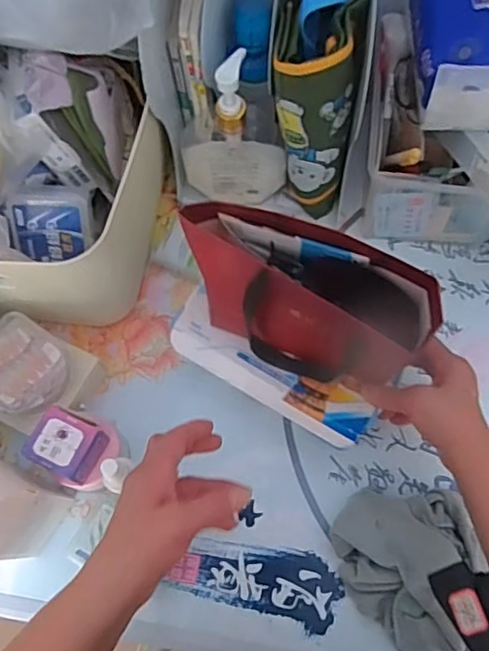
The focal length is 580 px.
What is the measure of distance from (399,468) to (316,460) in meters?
0.079

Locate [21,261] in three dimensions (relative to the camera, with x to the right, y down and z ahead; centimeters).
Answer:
(-17.4, -4.8, 47.2)

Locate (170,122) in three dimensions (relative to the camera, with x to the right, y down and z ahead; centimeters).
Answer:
(-7.2, -19.7, 61.1)

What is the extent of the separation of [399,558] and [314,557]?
81 millimetres

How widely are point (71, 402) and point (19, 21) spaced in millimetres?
289

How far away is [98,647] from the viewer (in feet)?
1.015

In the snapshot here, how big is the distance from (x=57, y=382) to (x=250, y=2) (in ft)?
1.202

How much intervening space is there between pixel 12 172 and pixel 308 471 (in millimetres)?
349

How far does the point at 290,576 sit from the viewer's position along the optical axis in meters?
0.495

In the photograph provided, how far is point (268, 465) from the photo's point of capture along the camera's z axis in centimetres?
53.1

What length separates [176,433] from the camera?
39.0 cm

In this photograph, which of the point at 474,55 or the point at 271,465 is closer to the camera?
the point at 474,55

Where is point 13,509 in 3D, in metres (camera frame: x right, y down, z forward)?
(-0.169, 0.135, 0.416)

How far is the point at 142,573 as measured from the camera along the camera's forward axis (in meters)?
0.320

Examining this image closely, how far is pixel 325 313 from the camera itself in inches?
17.15

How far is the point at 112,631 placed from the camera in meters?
0.315

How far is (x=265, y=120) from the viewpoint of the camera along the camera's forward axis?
21.99 inches

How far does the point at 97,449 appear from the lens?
47.2 centimetres

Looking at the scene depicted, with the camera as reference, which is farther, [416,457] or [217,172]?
[217,172]

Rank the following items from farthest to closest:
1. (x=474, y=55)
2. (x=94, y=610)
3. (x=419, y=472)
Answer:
1. (x=419, y=472)
2. (x=474, y=55)
3. (x=94, y=610)

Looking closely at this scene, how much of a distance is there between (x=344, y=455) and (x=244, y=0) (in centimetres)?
40.8

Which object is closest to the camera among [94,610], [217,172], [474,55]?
[94,610]

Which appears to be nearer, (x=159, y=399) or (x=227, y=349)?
(x=227, y=349)
